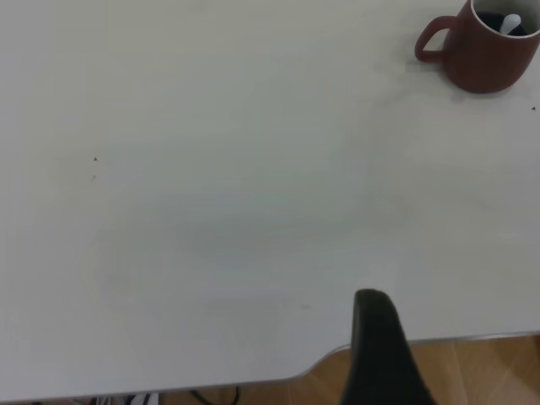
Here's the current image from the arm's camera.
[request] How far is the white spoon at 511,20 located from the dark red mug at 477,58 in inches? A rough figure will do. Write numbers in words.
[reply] Two inches.
